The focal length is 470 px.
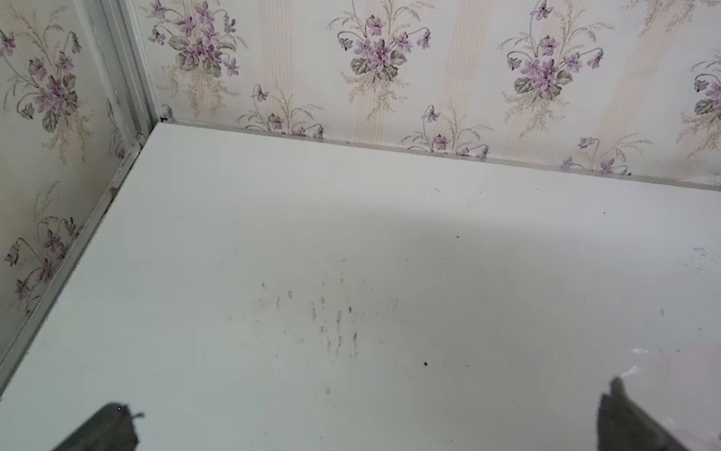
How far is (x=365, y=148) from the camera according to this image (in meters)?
0.61

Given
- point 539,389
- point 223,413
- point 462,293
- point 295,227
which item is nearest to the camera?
point 223,413

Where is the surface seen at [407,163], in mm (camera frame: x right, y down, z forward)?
(62, -81, 623)

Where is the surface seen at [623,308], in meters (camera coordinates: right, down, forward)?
(0.281, 0.079, 0.515)

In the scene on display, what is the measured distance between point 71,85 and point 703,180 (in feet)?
2.69

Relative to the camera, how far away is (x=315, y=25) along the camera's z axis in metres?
0.54

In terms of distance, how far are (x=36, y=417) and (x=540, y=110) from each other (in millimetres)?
607

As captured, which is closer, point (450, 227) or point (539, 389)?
point (539, 389)

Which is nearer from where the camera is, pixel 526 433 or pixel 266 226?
pixel 526 433

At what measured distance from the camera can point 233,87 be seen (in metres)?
0.61

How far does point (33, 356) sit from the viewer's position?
0.45 metres

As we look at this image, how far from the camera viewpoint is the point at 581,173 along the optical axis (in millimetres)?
659

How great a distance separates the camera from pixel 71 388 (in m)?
0.43

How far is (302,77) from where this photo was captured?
0.59 m

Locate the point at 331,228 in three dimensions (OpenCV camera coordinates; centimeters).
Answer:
(-3.4, 0.0, 55.2)

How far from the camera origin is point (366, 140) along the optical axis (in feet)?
2.14

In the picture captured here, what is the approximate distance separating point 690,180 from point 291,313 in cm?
58.2

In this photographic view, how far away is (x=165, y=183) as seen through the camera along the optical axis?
0.57 metres

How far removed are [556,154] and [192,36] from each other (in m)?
0.50

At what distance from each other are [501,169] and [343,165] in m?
0.21

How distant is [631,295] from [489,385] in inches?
7.94

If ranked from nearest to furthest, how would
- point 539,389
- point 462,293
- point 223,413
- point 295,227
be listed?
point 223,413, point 539,389, point 462,293, point 295,227

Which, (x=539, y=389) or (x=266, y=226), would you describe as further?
(x=266, y=226)
